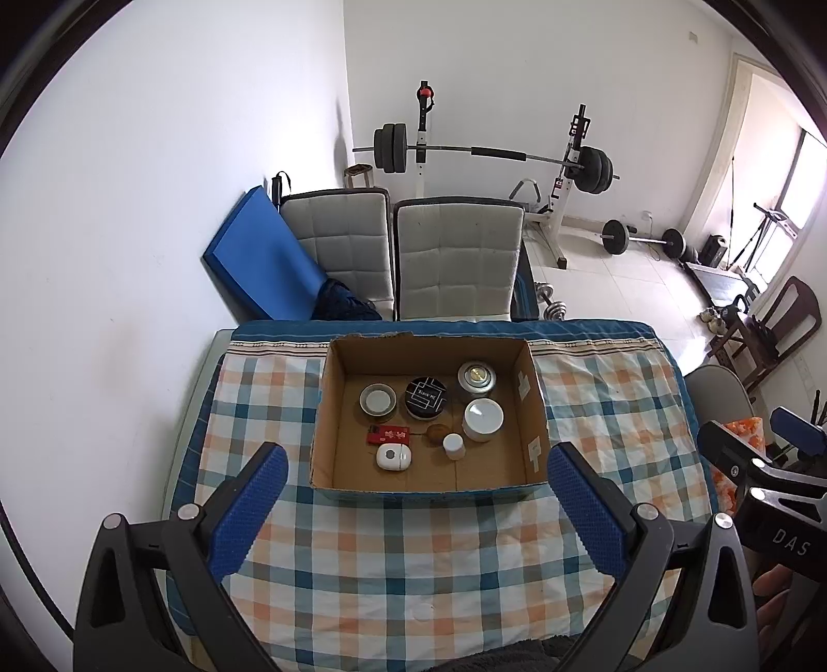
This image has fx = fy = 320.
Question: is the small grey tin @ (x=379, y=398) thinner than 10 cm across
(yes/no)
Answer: yes

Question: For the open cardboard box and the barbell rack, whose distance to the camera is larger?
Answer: barbell rack

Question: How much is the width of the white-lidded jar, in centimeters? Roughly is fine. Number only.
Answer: 7

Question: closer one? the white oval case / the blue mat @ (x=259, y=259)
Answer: white oval case

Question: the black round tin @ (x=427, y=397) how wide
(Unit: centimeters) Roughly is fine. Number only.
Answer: 7

